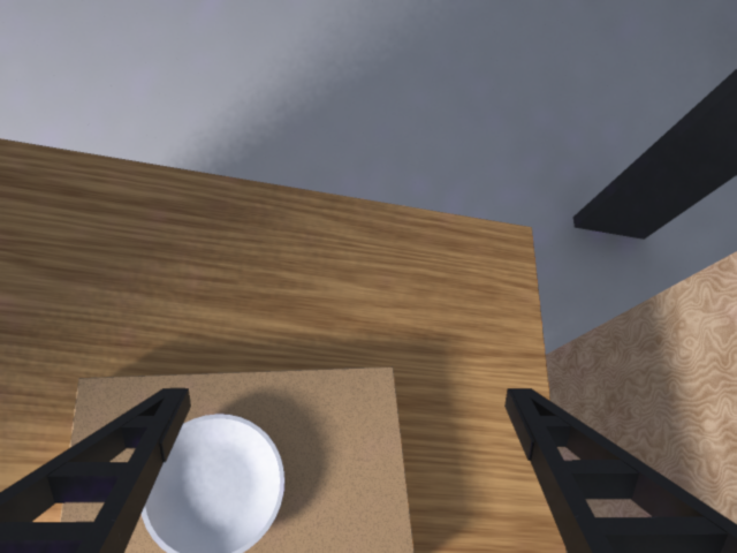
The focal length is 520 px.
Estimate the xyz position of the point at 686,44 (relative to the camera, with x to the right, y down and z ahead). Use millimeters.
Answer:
(1365, -995, 2235)

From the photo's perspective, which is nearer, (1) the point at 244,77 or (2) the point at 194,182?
(2) the point at 194,182

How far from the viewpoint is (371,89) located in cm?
171.5

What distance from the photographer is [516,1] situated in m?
2.090

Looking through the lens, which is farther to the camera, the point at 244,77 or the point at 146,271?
the point at 244,77

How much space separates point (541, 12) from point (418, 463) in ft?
7.139

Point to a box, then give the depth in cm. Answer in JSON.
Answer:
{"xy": [311, 439], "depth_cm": 37.7}

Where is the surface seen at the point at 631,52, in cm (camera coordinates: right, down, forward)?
(107.1, -91.1, 212.2)

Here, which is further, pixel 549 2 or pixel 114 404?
pixel 549 2

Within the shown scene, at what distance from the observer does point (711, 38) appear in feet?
7.531

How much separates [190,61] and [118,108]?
27.7cm

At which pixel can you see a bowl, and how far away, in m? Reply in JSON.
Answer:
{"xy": [215, 487], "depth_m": 0.346}

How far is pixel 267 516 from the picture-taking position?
0.337 metres

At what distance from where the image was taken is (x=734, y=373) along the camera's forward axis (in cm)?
57.6

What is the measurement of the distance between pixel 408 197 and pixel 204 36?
82.9cm

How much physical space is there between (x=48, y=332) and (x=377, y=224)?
11.36 inches

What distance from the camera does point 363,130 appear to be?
163.4 cm

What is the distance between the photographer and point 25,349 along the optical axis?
38.8 centimetres

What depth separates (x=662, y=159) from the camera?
1.343 metres
